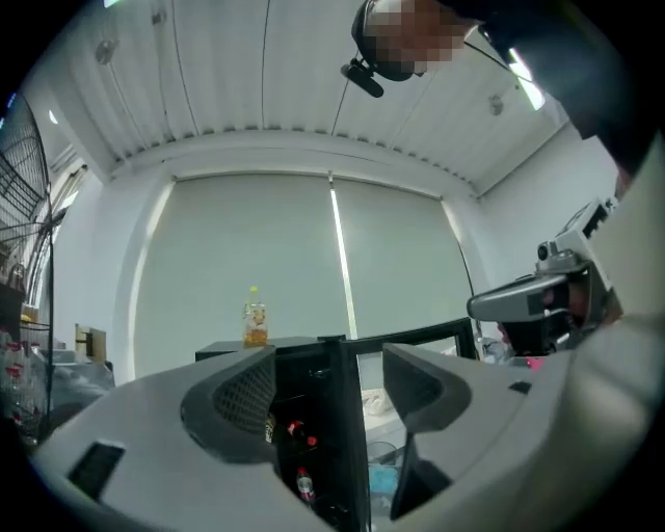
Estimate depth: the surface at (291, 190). 59.6 in
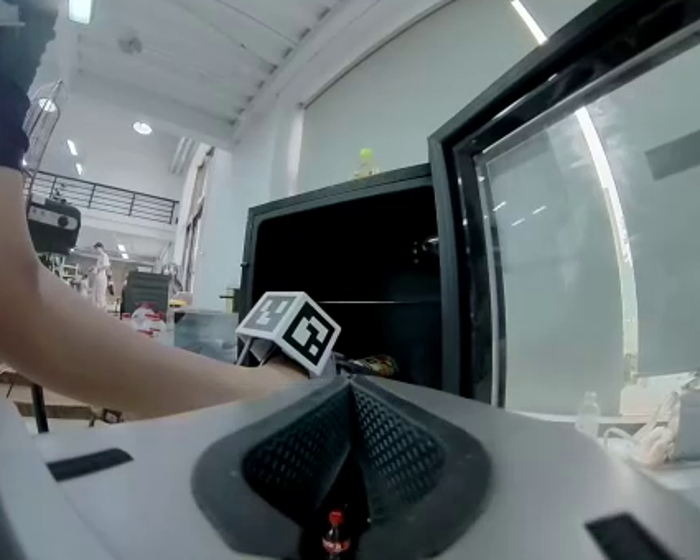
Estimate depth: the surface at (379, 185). 13.2 in
